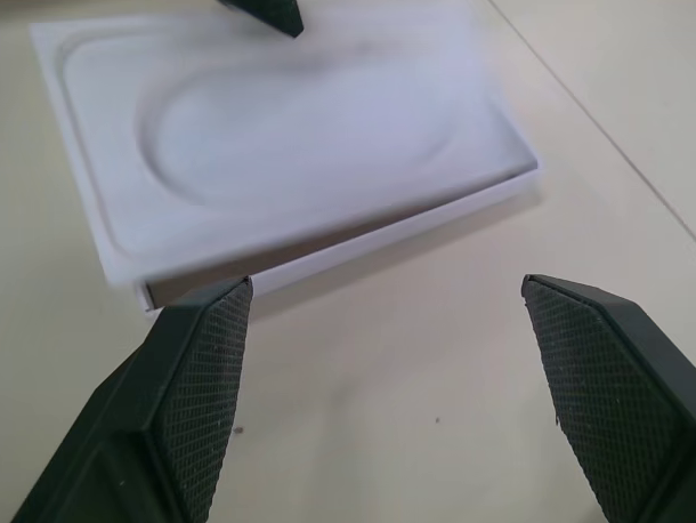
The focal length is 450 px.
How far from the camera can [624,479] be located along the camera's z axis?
0.066m

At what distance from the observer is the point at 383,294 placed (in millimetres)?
169

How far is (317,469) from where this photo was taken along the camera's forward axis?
0.133 m

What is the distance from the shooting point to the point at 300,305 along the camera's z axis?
158 millimetres

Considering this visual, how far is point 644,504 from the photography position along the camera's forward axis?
0.063m

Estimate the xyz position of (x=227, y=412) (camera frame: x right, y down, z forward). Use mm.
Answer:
(-22, 28, 82)

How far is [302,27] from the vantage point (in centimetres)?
19.2

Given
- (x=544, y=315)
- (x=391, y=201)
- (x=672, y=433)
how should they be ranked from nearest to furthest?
(x=672, y=433)
(x=544, y=315)
(x=391, y=201)

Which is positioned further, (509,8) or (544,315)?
(509,8)

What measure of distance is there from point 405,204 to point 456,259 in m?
0.031

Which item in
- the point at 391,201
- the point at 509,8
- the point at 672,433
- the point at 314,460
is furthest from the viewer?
the point at 509,8

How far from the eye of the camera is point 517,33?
253 millimetres

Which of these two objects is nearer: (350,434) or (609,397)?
(609,397)

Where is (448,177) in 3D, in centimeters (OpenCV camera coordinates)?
(4.4, -3.7, 19.7)

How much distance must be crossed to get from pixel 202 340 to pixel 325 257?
3.76 inches

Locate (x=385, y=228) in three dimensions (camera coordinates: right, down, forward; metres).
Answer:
(0.014, -0.013, 0.175)

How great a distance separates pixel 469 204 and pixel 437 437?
3.76 inches

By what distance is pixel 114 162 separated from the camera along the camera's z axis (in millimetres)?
162

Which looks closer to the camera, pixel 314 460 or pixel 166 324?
pixel 166 324

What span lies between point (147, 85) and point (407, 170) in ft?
0.366

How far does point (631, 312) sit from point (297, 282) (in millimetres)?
109

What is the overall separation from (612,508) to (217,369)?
0.067 m

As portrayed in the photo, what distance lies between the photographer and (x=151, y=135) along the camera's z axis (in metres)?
0.169
